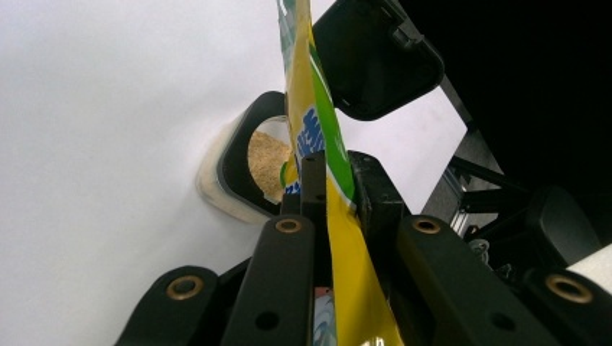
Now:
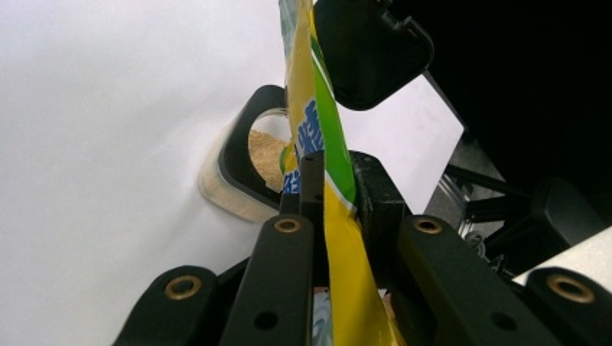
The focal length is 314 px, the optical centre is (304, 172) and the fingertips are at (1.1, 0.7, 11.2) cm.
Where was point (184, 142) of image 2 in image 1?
[182, 139]
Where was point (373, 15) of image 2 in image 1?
[384, 31]
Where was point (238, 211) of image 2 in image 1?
[236, 212]
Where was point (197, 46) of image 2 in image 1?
[198, 40]
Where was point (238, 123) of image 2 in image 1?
[239, 131]
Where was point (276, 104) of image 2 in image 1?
[277, 112]
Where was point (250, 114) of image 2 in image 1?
[251, 123]
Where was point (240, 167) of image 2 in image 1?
[238, 179]
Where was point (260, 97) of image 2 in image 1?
[262, 104]
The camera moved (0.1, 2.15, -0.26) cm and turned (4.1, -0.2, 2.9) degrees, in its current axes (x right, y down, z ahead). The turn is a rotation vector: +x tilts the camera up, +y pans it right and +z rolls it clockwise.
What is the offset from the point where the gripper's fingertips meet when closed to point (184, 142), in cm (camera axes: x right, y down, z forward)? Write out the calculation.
Same point in image 1: (182, 139)
Lens distortion: small
With the camera's turn undone = (182, 139) rotated by (-4.1, 0.2, -2.9) degrees = (183, 168)
Shift in y = 168 - 142 = 26 px
Pixels from centre = 168 - 172 = -4 px
Depth = (focal length * move down - pixels from centre * move ahead) / shift = (314 * 2.15 - (-4) * (-0.26)) / 26 = (675.1 - 1.04) / 26 = 674.06 / 26 = 25.9 cm
Right of the camera = (x - centre x) * depth / focal length = (184 - 304) * 25.9 / 314 = -9.9 cm
Down from the camera = (y - centre y) * depth / focal length = (142 - 172) * 25.9 / 314 = -2.5 cm
Offset = (right, down, depth) - fingertips = (-9.9, -2.5, 25.9) - (1.1, 0.7, 11.2) = (-11.0, -3.2, 14.7) cm
Would closing now pinch that exact spot? no
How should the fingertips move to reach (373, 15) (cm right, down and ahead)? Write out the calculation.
Same point in image 1: (384, 31)
Lens distortion: small
With the camera's turn undone = (384, 31) rotated by (-4.1, 0.2, -2.9) degrees = (376, 53)
Shift in y = 53 - 15 = 38 px
Pixels from centre = 53 - 172 = -119 px
Depth = (focal length * move down - pixels from centre * move ahead) / shift = (314 * 2.15 - (-119) * (-0.26)) / 38 = (675.1 - 30.94) / 38 = 644.16 / 38 = 17.0 cm
Right of the camera ≈ 3.7 cm
Down from the camera ≈ -8.7 cm
Offset = (right, down, depth) - fingertips = (3.7, -8.7, 17.0) - (1.1, 0.7, 11.2) = (2.6, -9.4, 5.8) cm
Would closing now pinch that exact spot? no
